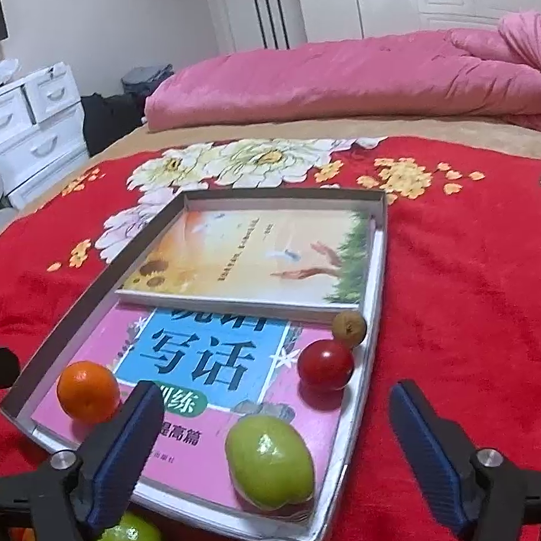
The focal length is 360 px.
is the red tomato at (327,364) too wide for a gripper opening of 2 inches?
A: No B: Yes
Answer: A
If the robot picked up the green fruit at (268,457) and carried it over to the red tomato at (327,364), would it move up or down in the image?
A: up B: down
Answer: A
